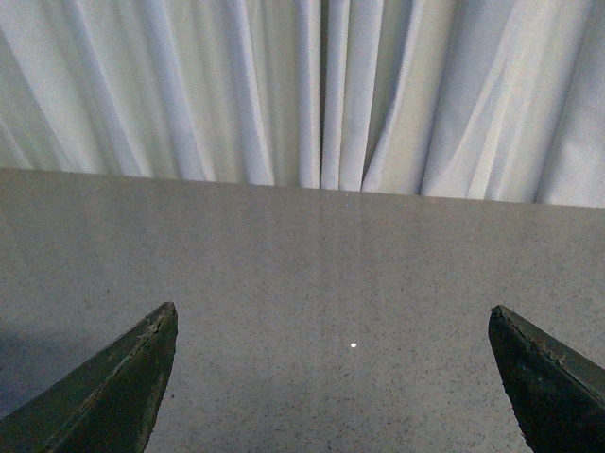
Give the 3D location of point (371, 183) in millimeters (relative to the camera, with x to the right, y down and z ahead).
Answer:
(119, -82, 651)

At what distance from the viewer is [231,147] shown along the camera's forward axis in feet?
2.279

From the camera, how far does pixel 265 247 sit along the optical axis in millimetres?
533

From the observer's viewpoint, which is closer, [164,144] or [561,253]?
[561,253]

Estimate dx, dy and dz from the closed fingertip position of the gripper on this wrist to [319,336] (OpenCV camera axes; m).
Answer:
(0.009, 0.088, 0.293)

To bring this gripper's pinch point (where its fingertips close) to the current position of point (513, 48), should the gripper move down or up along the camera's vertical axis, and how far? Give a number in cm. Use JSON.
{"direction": "up", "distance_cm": 25.5}

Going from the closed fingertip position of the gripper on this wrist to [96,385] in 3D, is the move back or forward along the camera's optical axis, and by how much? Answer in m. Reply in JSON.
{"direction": "back", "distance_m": 0.032}

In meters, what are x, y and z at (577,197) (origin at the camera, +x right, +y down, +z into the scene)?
(0.430, -0.052, 0.584)

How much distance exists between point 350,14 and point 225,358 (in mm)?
458

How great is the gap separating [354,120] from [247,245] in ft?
0.843

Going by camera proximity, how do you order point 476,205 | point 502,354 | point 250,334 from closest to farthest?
point 502,354 < point 250,334 < point 476,205

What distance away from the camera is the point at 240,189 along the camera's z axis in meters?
0.697

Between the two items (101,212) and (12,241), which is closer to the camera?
(12,241)

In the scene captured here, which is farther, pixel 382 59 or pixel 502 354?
pixel 382 59

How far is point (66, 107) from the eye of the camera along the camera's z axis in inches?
28.13

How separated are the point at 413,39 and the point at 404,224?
0.258 meters

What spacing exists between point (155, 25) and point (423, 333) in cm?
58.7

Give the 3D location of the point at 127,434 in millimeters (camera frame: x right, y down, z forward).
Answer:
(-36, 42, 76)

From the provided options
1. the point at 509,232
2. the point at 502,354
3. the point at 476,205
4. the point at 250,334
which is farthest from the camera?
the point at 476,205

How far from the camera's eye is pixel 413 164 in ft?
2.085

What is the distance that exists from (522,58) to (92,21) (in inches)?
25.36

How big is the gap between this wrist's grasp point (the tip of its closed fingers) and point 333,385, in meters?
0.271

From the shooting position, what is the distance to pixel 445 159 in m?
0.589

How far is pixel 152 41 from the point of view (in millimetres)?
600

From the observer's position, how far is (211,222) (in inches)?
23.59

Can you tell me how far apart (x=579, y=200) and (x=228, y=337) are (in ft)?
1.867

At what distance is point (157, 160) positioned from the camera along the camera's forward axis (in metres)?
0.746
